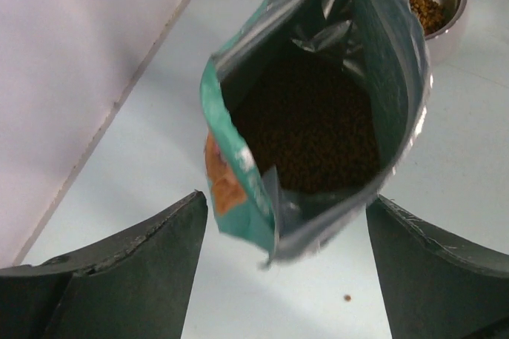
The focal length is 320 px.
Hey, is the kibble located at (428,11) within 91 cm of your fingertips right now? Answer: yep
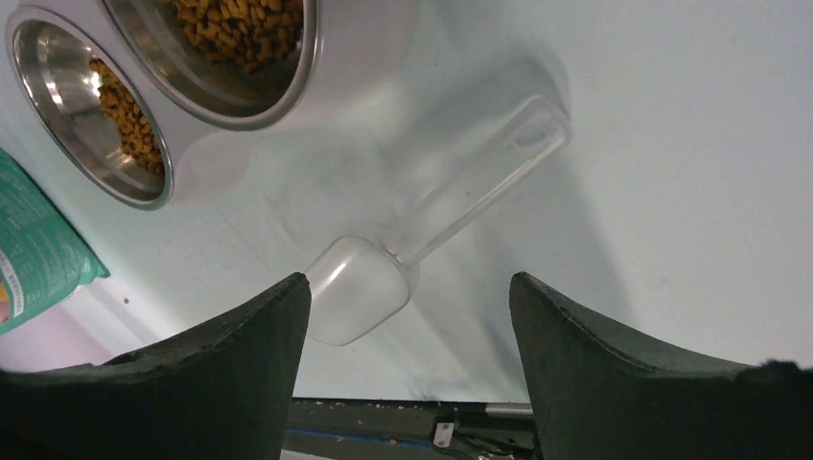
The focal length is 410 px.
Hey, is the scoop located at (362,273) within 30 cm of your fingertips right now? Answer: yep
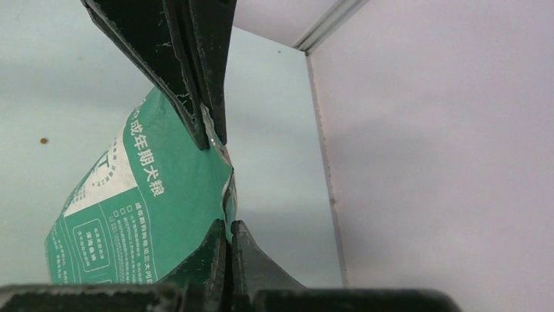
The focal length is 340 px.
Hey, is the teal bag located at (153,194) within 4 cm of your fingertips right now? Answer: nope
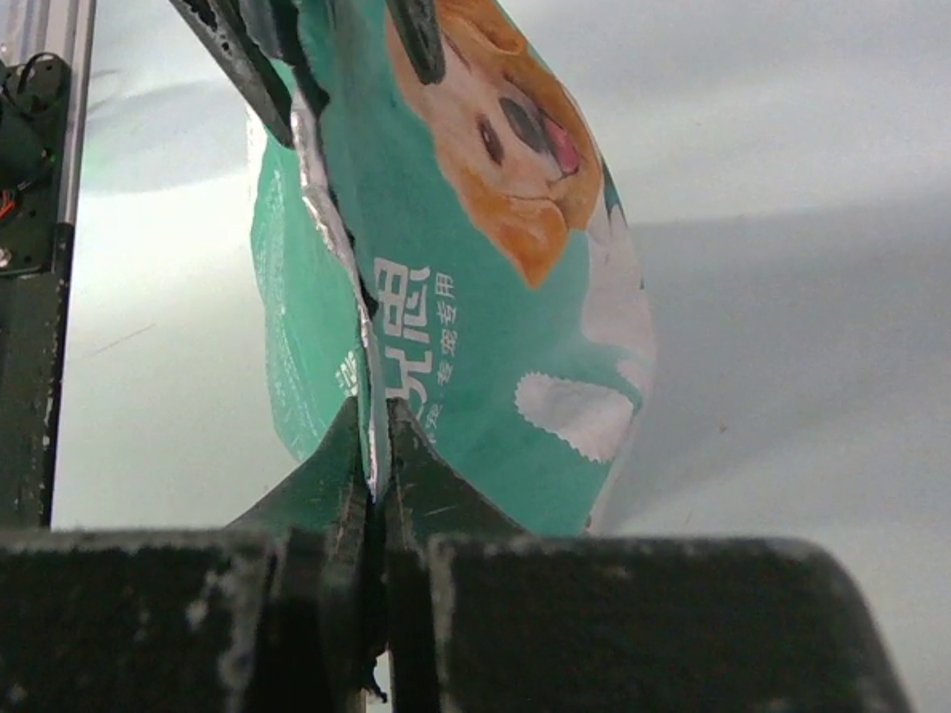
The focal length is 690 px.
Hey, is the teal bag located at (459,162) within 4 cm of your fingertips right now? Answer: nope
